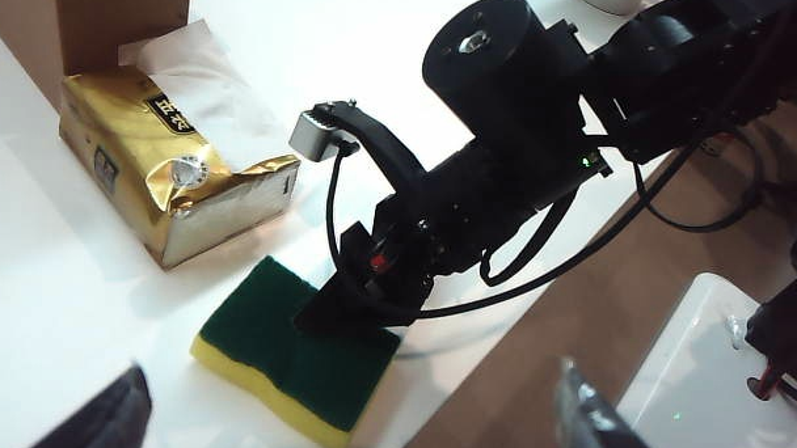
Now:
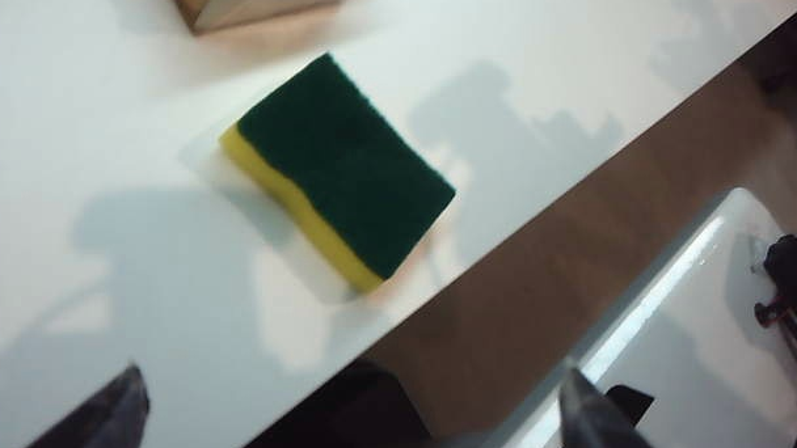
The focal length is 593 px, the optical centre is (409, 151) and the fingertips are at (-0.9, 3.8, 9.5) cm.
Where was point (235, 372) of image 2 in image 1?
out of view
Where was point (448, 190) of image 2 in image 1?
[393, 337]
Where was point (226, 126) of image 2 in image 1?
[193, 337]
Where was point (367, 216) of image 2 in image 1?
[321, 379]
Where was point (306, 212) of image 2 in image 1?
[269, 392]
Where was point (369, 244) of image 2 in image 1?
[326, 403]
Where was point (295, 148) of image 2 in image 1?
[250, 339]
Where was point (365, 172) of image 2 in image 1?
[314, 343]
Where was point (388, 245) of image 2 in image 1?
[345, 399]
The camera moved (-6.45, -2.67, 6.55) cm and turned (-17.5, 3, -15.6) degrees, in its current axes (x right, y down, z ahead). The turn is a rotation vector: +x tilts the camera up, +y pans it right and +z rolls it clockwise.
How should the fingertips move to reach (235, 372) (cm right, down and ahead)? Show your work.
Match in image 1: out of view, so can't triangulate
Estimated depth ≈ 25.4 cm
Right of the camera = (x − centre x) × depth ÷ focal length = (235 − 409) × 25.4 ÷ 593 = -7.5 cm
Down from the camera = (y − centre y) × depth ÷ focal length = (372 − 151) × 25.4 ÷ 593 = 9.5 cm
From the fingertips = (right, down, depth) − fingertips = (-7.5, 9.5, 25.4) − (-0.9, 3.8, 9.5) = (-6.6, 5.7, 15.9) cm
If I closed now, would that point be between the fingertips? no
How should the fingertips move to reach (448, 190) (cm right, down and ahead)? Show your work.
Match in image 1: (393, 337)
Lens distortion: small
With the camera's turn undone = (393, 337) rotated by (17.5, -3, 15.6) degrees = (340, 138)
Disparity in x = 340 − 448 = -108 px
Pixels from centre = 340 − 409 = -69 px
Depth = (focal length × move right − pixels from centre × move ahead) ÷ disparity = (593 × (-6.45) − (-69) × 6.55) ÷ (-108) = (-3824.85 − (-451.95)) ÷ (-108) = -3372.9 ÷ (-108) = 31.2 cm
Right of the camera = (x − centre x) × depth ÷ focal length = (448 − 409) × 31.2 ÷ 593 = 2.1 cm
Down from the camera = (y − centre y) × depth ÷ focal length = (190 − 151) × 31.2 ÷ 593 = 2.1 cm
From the fingertips = (right, down, depth) − fingertips = (2.1, 2.1, 31.2) − (-0.9, 3.8, 9.5) = (3.0, -1.7, 21.7) cm
If I closed now, would that point be between the fingertips? no
